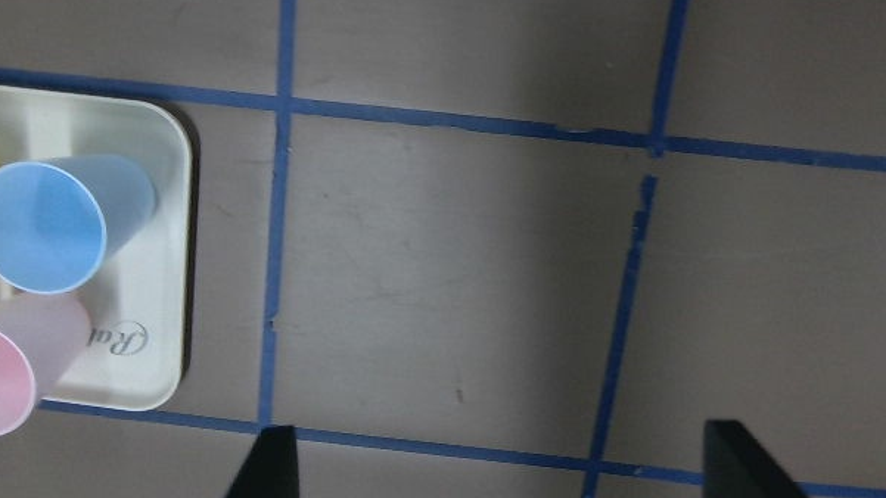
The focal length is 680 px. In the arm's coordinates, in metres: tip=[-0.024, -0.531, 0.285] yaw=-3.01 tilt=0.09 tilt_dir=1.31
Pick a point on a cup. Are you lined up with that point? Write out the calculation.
Cup: at (50, 217)
Where the gripper would land: (480, 193)
Gap right in the image ≈ -0.267 m
Gap up in the image ≈ -0.002 m
Image right, in the arm's axes = (cos(yaw), sin(yaw)) = (cos(-3.01), sin(-3.01)) = (-0.991, -0.131)
Image up, in the arm's axes = (-sin(yaw), cos(yaw)) = (0.131, -0.991)
Move = gap right × image right + gap up × image up = -0.267 × (-0.991, -0.131) + (-0.002) × (0.131, -0.991) = (0.264, 0.037) m
Target = tip + move = (-0.024, -0.531) + (0.264, 0.037) = (0.240, -0.494) m
Length of the move = √(0.264² + 0.037²) = 0.267 m
Lined up (within 0.02 m)? 0.267 ≥ 0.02, so no
